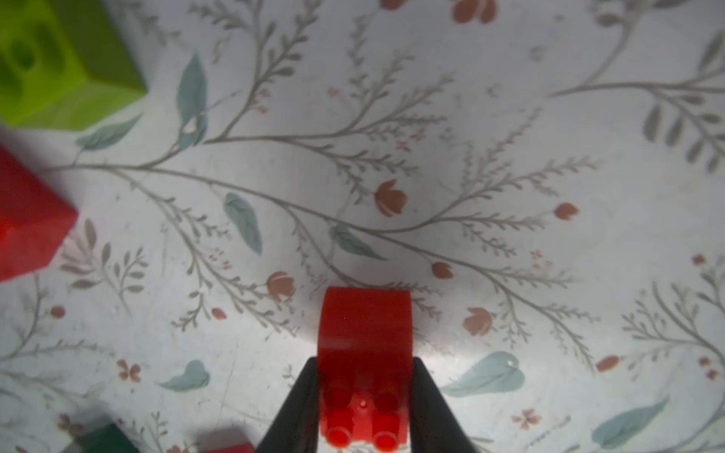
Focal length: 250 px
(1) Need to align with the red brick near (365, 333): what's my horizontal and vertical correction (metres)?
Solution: 0.001 m right / 0.021 m up
